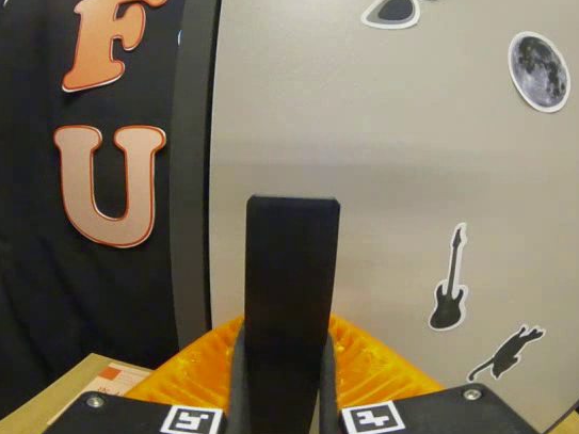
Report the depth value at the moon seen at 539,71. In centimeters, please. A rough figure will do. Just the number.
12

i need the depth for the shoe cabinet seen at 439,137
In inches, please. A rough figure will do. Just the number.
5

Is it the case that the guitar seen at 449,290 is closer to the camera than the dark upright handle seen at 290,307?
no

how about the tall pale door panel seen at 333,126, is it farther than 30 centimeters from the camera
no

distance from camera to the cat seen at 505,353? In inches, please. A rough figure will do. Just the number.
6

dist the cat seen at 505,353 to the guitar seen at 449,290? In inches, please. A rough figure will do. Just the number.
3

